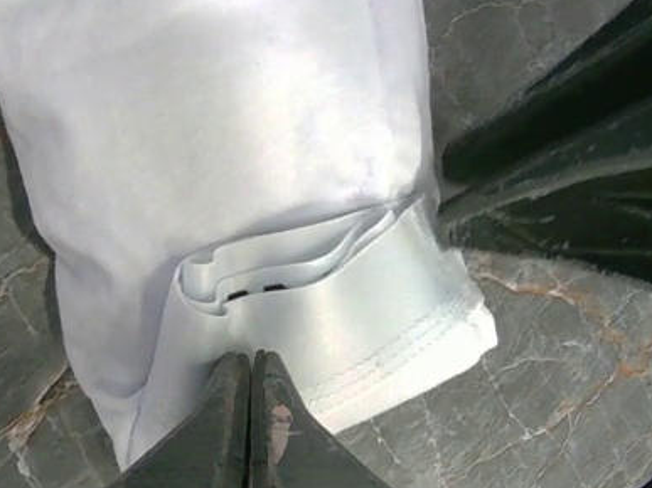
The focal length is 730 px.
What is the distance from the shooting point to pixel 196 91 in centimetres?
13.5

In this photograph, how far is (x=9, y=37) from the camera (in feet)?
0.415

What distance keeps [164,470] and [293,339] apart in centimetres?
6.4

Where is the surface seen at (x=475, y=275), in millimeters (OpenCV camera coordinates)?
(41, 9, 205)

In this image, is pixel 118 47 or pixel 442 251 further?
pixel 442 251

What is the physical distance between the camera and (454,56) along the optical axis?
19.9cm

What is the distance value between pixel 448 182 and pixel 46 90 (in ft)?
0.332

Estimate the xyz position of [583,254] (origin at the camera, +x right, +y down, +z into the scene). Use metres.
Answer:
(0.057, 0.003, 0.168)

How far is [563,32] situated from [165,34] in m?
0.133

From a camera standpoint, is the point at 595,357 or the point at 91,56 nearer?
the point at 91,56

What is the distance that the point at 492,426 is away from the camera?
0.689ft

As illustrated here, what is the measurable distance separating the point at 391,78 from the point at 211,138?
0.044 meters

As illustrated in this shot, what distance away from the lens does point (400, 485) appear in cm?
19.3

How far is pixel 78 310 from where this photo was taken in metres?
0.138

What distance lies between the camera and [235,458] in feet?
0.300

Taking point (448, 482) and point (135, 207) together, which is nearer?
point (135, 207)

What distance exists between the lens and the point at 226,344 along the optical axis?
5.46 inches
